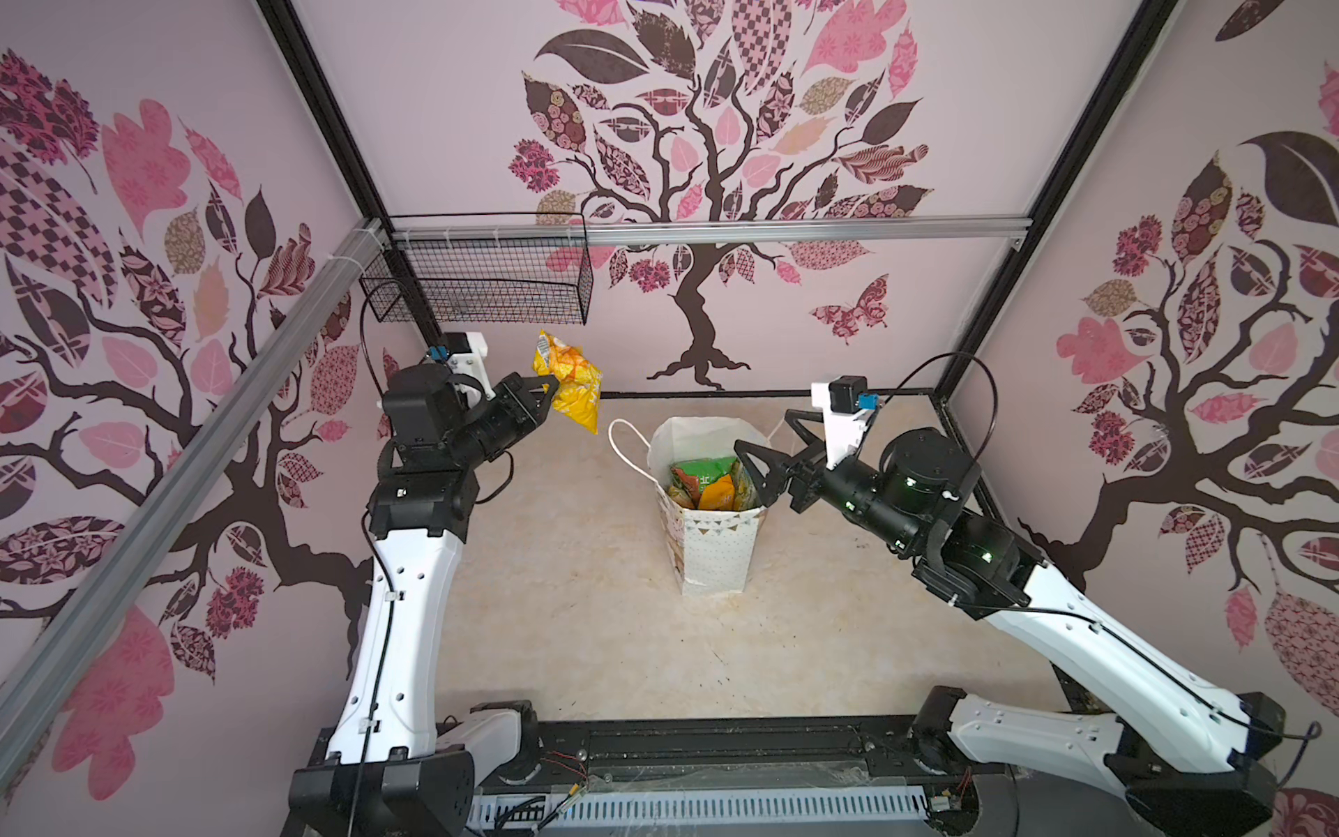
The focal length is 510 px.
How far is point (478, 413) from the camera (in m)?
0.570
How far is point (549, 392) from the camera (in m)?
0.661
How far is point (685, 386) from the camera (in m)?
1.271
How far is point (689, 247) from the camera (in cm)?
99.5
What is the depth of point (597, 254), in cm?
100.1
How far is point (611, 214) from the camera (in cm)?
93.8
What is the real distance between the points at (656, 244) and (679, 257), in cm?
5.4
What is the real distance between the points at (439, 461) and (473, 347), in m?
0.164
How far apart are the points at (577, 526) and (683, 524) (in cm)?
34.0
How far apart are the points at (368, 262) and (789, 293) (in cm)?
78.8
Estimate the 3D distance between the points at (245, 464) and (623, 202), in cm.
70.4
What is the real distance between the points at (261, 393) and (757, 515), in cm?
66.9
